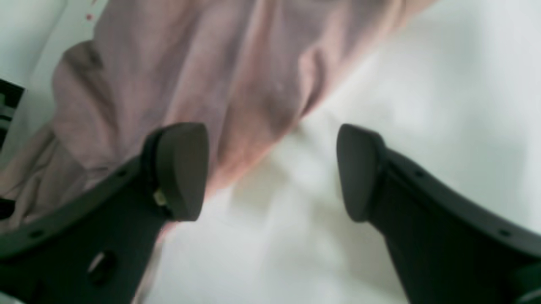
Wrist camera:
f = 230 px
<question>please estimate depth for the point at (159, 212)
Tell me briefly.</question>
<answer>Looks like 80 millimeters.</answer>
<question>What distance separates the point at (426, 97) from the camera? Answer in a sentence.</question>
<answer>I'd say 106 millimeters.</answer>
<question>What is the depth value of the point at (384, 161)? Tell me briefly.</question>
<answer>73 millimeters from the camera.</answer>
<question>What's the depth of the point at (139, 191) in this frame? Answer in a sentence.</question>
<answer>The point at (139, 191) sits about 71 millimeters away.</answer>
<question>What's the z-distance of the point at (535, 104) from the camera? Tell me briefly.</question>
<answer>Estimated at 87 millimeters.</answer>
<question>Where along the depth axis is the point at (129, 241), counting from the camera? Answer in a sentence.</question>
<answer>It's about 67 millimeters away.</answer>
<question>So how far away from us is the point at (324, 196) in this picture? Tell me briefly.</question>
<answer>118 millimeters from the camera.</answer>
